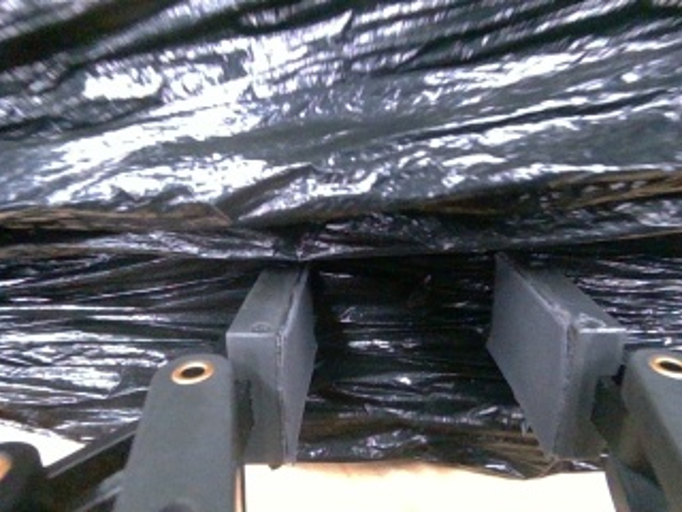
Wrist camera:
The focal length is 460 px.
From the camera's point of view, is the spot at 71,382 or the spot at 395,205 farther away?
The spot at 71,382.
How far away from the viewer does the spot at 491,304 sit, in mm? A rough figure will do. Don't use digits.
One hundred seven millimetres.
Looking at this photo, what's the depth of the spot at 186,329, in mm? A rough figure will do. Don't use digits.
One hundred eighteen millimetres.
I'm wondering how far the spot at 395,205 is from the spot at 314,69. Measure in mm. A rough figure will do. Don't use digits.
Thirty-two millimetres.
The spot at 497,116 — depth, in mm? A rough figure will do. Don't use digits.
Seventy-seven millimetres.
